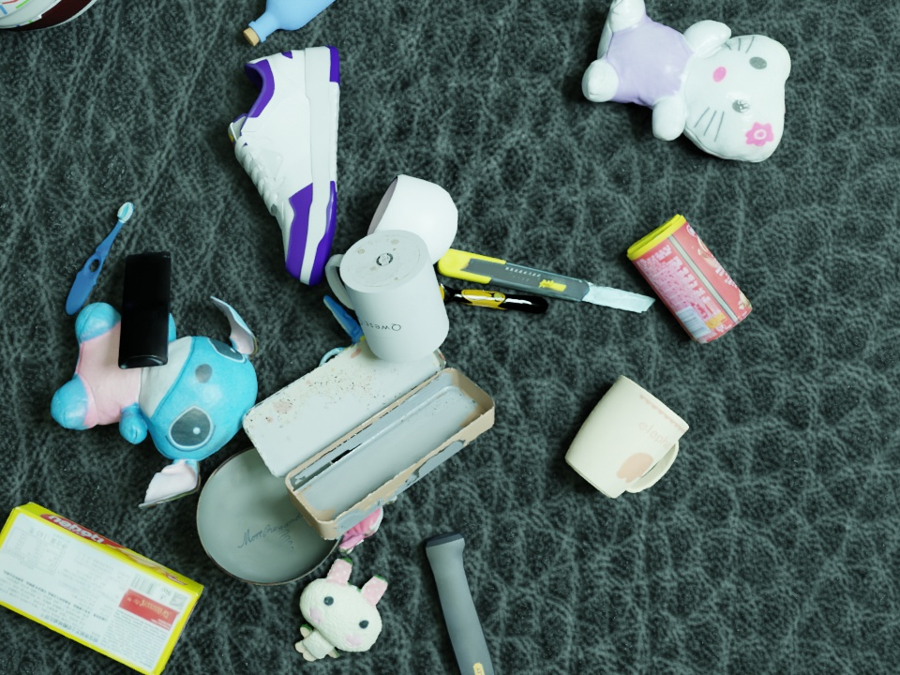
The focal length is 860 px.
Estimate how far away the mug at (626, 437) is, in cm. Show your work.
Edge pixels: (659, 399), (592, 486)
Real span parallel to the image plane: about 11.1 cm
Apparent span = sqrt((659 - 592)^2 + (486 - 399)^2) = 110 px
Depth = focal length * real span / apparent span = 860 * 11.1 / 110 = 86.8 cm
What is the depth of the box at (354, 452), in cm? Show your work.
Edge pixels: (296, 509), (477, 385)
Real span parallel to the image plane: about 21.4 cm
Apparent span = sqrt((477 - 296)^2 + (509 - 385)^2) = 219 px
Depth = focal length * real span / apparent span = 860 * 21.4 / 219 = 84.0 cm
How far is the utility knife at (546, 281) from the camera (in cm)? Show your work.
Edge pixels: (439, 260), (650, 306)
Real span parallel to the image plane: about 22.7 cm
Apparent span = sqrt((650 - 439)^2 + (306 - 260)^2) = 216 px
Depth = focal length * real span / apparent span = 860 * 22.7 / 216 = 90.4 cm
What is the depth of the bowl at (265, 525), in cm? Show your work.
Edge pixels: (213, 472), (300, 579)
Real span parallel to the image plane: about 13.5 cm
Apparent span = sqrt((300 - 213)^2 + (579 - 472)^2) = 138 px
Depth = focal length * real span / apparent span = 860 * 13.5 / 138 = 84.1 cm
